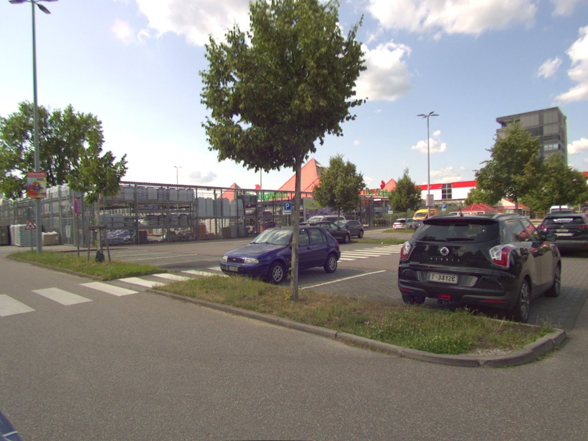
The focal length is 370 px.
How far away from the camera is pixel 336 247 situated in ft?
36.3

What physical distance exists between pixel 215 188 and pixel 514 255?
30.2 metres

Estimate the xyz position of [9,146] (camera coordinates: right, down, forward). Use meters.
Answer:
(-49.24, -12.51, 60.43)

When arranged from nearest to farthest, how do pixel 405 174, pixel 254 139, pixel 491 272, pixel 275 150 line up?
pixel 491 272, pixel 254 139, pixel 275 150, pixel 405 174

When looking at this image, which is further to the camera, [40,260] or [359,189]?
[359,189]

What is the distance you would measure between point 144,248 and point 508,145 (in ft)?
72.6

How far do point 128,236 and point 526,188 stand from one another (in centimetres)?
3039

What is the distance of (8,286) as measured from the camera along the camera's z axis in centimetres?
901

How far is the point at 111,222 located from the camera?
2621 cm

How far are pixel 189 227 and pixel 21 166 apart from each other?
43196 millimetres

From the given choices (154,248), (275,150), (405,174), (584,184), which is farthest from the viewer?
(405,174)

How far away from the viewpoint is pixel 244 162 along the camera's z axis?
7.01 metres

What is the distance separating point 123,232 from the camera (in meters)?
32.7

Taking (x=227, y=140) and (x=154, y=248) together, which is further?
(x=154, y=248)

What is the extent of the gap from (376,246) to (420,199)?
68.0 feet

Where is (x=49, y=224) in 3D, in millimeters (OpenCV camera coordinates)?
(-20734, 333, 29779)

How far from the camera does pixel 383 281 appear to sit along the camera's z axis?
920cm

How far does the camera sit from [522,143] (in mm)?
18385

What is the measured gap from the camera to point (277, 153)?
6.69 meters

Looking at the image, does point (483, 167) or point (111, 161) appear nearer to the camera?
point (111, 161)

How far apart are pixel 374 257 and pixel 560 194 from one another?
2565 cm

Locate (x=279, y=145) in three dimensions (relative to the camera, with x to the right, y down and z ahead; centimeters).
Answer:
(-25, -125, 624)

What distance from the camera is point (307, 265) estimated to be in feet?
32.3
